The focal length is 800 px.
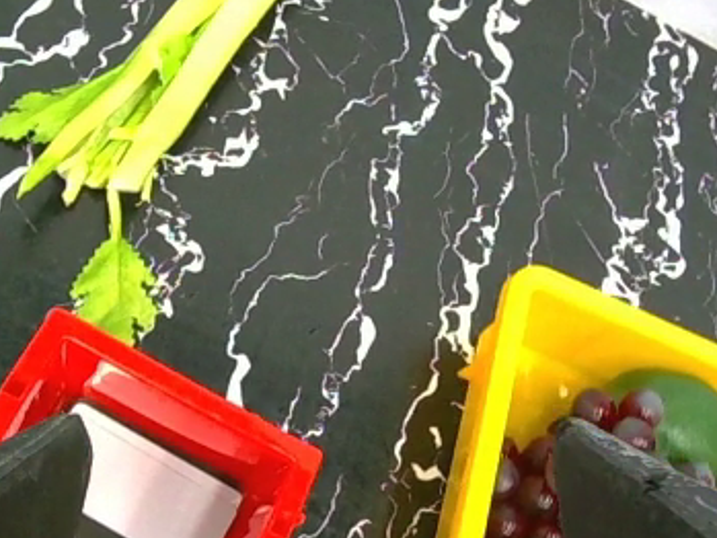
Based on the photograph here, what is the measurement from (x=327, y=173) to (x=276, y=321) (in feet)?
0.319

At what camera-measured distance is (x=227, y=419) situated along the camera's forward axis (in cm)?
30.5

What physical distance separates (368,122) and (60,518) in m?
0.384

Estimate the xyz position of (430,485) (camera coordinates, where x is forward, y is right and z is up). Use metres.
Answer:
(0.408, 0.037, -0.112)

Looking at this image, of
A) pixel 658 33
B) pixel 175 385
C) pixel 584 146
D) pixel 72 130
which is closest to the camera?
pixel 175 385

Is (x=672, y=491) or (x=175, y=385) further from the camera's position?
(x=175, y=385)

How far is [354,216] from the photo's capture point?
457 mm

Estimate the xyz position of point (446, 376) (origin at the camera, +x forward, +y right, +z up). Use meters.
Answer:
(0.437, 0.048, -0.059)

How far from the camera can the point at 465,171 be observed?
19.60 inches

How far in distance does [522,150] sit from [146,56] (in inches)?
9.45

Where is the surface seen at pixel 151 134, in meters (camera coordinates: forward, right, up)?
(0.404, -0.104, 0.067)

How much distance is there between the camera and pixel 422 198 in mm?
479

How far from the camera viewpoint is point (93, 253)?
1.297 ft

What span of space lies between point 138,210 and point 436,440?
0.644 feet

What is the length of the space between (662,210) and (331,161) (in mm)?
231

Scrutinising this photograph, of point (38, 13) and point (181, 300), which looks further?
point (38, 13)

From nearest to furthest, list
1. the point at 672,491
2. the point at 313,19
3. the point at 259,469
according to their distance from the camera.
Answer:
the point at 672,491
the point at 259,469
the point at 313,19

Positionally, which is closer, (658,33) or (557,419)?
(557,419)

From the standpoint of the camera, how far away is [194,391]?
0.304 meters

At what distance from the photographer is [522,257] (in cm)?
48.7

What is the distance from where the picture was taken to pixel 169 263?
1.335ft

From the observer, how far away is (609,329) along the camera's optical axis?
41.0cm

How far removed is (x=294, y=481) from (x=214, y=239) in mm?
161
